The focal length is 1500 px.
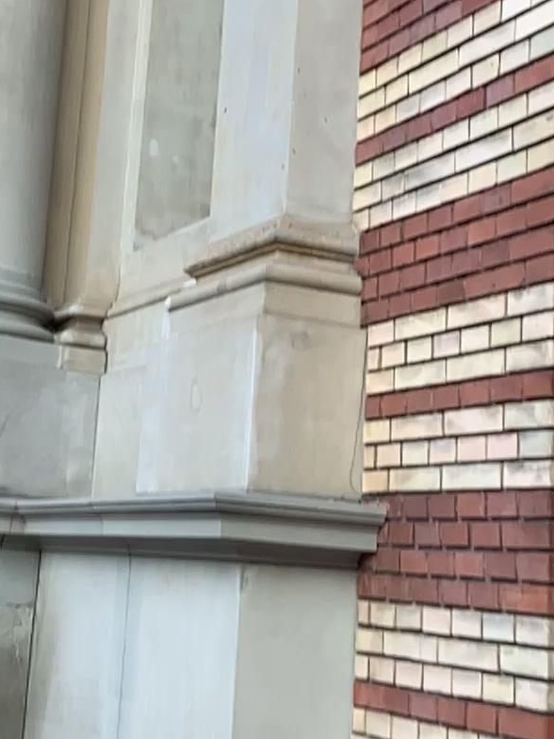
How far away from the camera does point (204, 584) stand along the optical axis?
166 inches

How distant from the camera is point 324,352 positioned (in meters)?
4.25

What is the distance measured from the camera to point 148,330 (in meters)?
4.74

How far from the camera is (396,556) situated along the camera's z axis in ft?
13.1

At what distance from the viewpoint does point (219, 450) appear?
4.26 metres

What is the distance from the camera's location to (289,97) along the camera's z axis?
4.47 m

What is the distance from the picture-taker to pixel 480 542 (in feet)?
12.2

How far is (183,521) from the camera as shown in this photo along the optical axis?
4264mm
